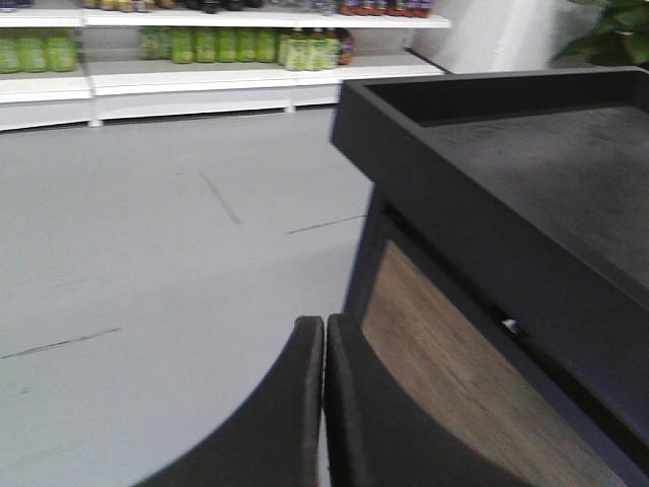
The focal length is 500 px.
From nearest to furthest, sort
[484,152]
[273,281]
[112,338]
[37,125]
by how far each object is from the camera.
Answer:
[484,152] → [112,338] → [273,281] → [37,125]

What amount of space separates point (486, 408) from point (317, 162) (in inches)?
63.12

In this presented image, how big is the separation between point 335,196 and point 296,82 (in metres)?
0.824

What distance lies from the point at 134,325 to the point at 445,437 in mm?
1359

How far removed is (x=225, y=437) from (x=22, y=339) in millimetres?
1386

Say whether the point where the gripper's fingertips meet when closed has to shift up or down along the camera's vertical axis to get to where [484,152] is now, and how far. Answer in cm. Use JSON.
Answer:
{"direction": "up", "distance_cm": 14.4}

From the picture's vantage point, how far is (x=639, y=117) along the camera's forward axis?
1.002 m

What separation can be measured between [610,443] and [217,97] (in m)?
2.184

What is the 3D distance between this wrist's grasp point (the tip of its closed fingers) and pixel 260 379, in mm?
1158

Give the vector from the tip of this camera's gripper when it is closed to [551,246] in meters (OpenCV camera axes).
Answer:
(0.204, -0.014, 0.331)

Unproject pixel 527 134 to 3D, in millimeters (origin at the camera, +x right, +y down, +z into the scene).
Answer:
(344, -157, 845)

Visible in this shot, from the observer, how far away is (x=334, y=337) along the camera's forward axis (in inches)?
4.05

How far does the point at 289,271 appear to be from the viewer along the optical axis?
1.561m

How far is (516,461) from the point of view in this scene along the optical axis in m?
0.642

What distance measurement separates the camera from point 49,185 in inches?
70.03

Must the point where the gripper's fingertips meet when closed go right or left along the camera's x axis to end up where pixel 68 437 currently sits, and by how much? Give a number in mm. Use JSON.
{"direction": "left", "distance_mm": 524}

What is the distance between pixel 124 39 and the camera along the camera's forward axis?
240.4 cm

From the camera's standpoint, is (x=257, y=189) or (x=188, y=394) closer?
(x=188, y=394)

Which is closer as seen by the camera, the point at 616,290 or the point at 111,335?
the point at 616,290

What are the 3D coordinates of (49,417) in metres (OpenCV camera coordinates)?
(-0.580, 0.402, 1.075)

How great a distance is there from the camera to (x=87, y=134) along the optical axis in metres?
2.110

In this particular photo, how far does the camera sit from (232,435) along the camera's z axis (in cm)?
7.0

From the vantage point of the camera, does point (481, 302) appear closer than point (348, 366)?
No

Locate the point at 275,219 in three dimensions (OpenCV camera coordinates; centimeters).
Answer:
(-16.9, -3.0, 178.0)

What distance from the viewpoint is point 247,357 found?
1267 mm

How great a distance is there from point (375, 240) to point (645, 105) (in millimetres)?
672

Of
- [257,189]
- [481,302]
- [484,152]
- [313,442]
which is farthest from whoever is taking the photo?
[257,189]
